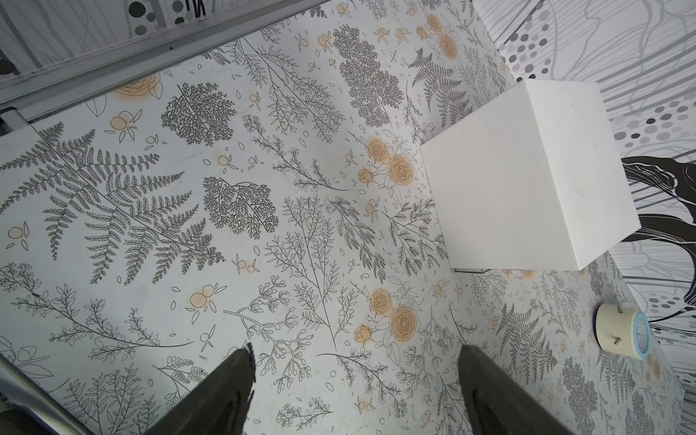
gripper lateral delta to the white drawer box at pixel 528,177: Right 0.167 meters
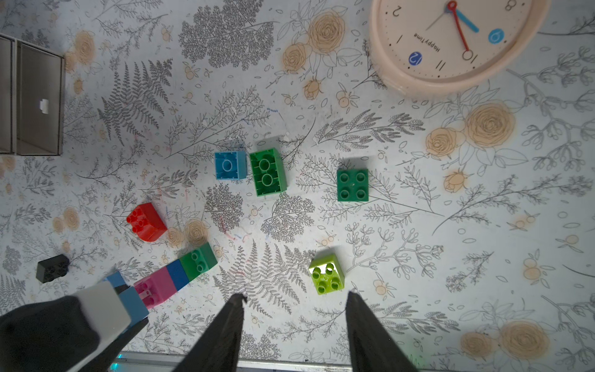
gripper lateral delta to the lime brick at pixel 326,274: Right 0.034 meters
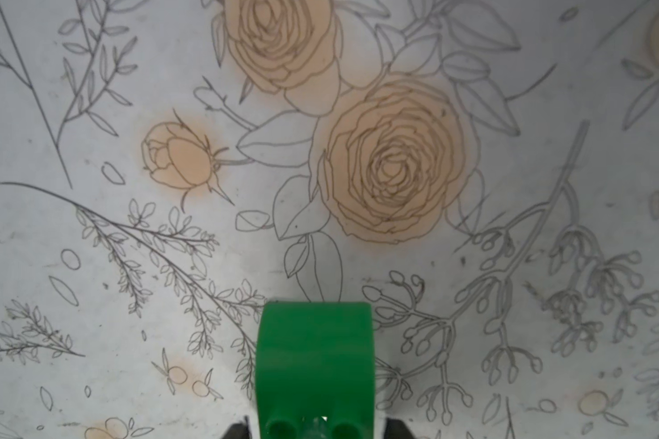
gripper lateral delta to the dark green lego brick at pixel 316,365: Right 0.001 meters
